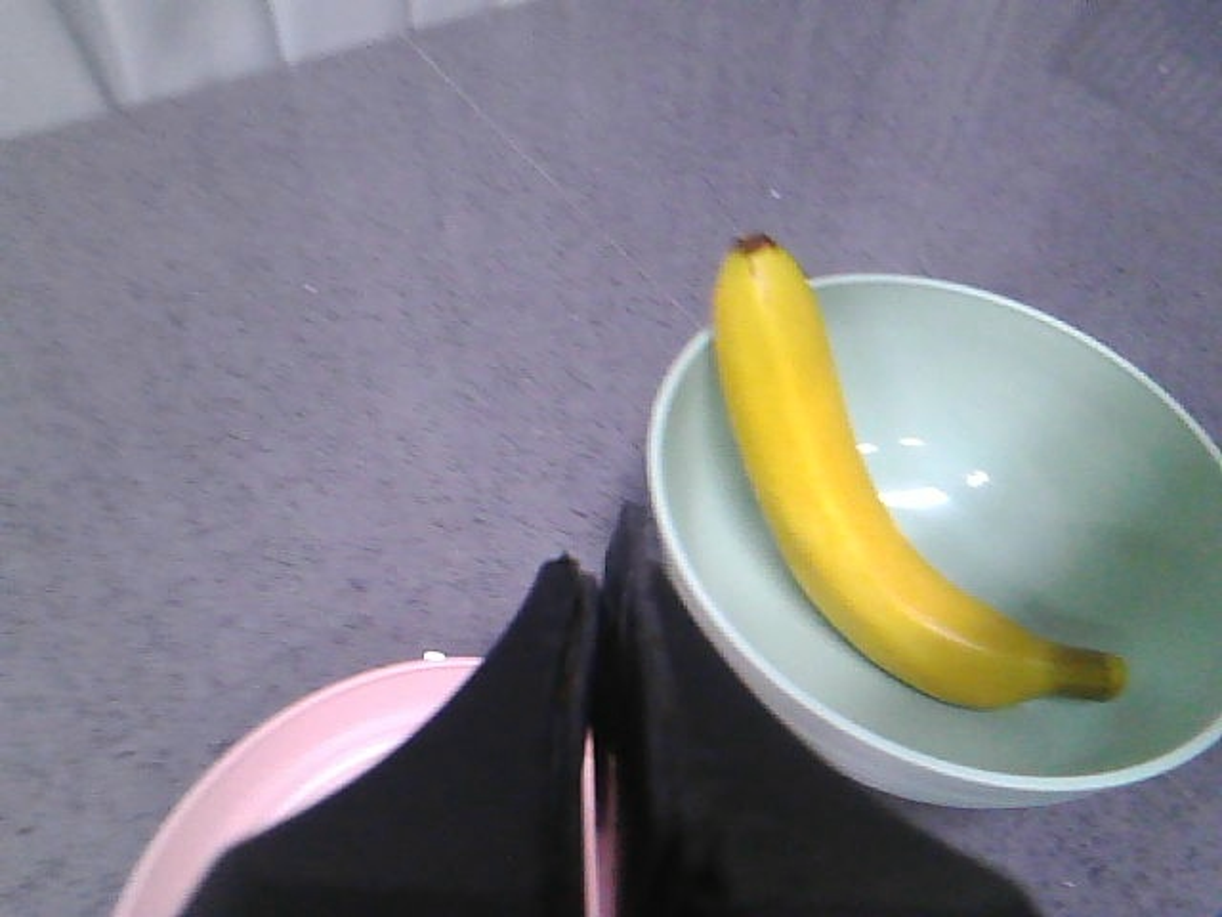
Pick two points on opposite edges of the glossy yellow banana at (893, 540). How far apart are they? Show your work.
True size ≈ 16.9 cm
Opposite edges: (713, 320), (1024, 700)
Size in pixels = √((1024 - 713)² + (700 - 320)²) = 491 px
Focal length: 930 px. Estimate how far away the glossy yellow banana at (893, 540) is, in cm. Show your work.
Distance = focal length · true size / size in pixels = 930 · 16.9 / 491 = 32.0 cm
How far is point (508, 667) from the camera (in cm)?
9.1
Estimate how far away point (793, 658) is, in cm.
35.8
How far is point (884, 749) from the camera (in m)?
0.245
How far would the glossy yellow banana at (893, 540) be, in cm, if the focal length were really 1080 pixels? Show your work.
Distance = focal length · true size / size in pixels = 1080 · 16.9 / 491 = 37.2 cm
